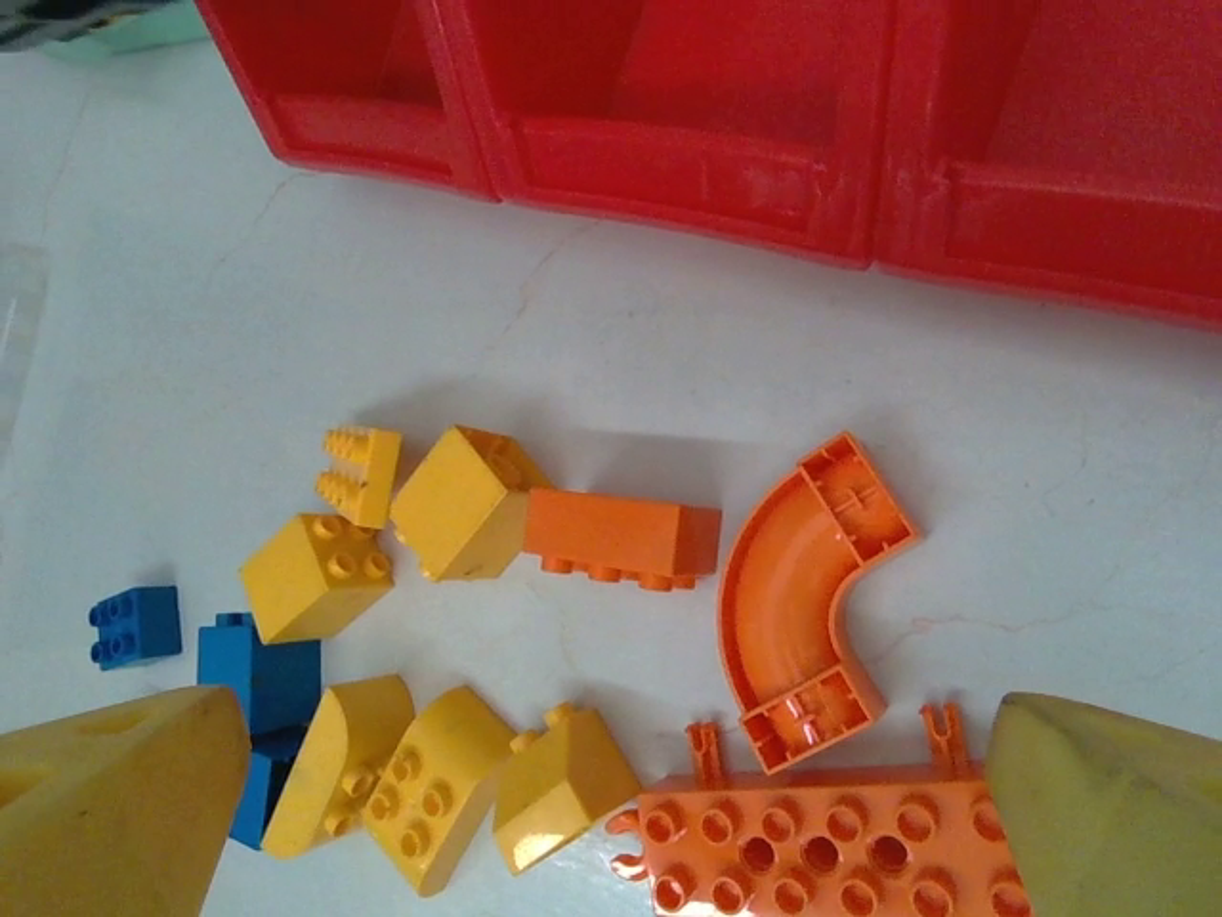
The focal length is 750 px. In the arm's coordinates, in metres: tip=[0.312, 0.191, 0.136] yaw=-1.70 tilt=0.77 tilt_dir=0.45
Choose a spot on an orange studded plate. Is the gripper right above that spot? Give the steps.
Orange studded plate: at (821, 849)
Spot straight below the gripper: (822, 649)
Offset right in the image ≈ -0.001 m
Offset up in the image ≈ -0.048 m
Image right, in the arm's axes = (cos(yaw), sin(yaw)) = (cos(-1.70), sin(-1.70)) = (-0.129, -0.992)
Image up, in the arm's axes = (-sin(yaw), cos(yaw)) = (0.992, -0.129)
Move = offset right * image right + offset up * image up = -0.001 * (-0.129, -0.992) + (-0.048) * (0.992, -0.129) = (-0.047, 0.007) m
Goal = tip + move = (0.312, 0.191) + (-0.047, 0.007) = (0.265, 0.198) m
Length of the move = sqrt((-0.047)^2 + 0.007^2) = 0.048 m
Lined up (within 0.02 m)? 0.048 >= 0.02, so no
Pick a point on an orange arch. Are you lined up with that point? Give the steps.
Orange arch: at (812, 595)
Spot straight below the gripper: (822, 649)
Offset right in the image ≈ -0.002 m
Offset up in the image ≈ 0.014 m
Image right, in the arm's axes = (cos(yaw), sin(yaw)) = (cos(-1.70), sin(-1.70)) = (-0.129, -0.992)
Image up, in the arm's axes = (-sin(yaw), cos(yaw)) = (0.992, -0.129)
Move = offset right * image right + offset up * image up = -0.002 * (-0.129, -0.992) + 0.014 * (0.992, -0.129) = (0.014, 0.000) m
Goal = tip + move = (0.312, 0.191) + (0.014, 0.000) = (0.326, 0.191) m
Length of the move = sqrt(0.014^2 + 0.000^2) = 0.014 m
Lined up (within 0.02 m)? 0.014 < 0.02, so yes
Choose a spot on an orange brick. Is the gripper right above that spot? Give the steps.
Orange brick: at (621, 537)
Spot straight below the gripper: (822, 649)
Offset right in the image ≈ -0.047 m
Offset up in the image ≈ 0.028 m
Image right, in the arm's axes = (cos(yaw), sin(yaw)) = (cos(-1.70), sin(-1.70)) = (-0.129, -0.992)
Image up, in the arm's axes = (-sin(yaw), cos(yaw)) = (0.992, -0.129)
Move = offset right * image right + offset up * image up = -0.047 * (-0.129, -0.992) + 0.028 * (0.992, -0.129) = (0.034, 0.043) m
Goal = tip + move = (0.312, 0.191) + (0.034, 0.043) = (0.346, 0.234) m
Length of the move = sqrt(0.034^2 + 0.043^2) = 0.055 m
Lined up (within 0.02 m)? 0.055 >= 0.02, so no
